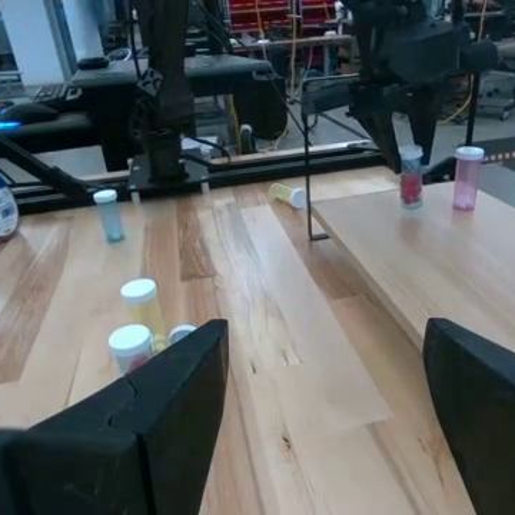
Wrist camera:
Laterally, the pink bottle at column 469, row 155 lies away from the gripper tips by 173 millimetres right.
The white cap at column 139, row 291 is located 269 millimetres from the end effector's fingertips.
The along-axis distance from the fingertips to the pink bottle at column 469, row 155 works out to 371 millimetres.
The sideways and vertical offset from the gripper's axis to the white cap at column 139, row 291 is 122 millimetres left and 89 millimetres down.
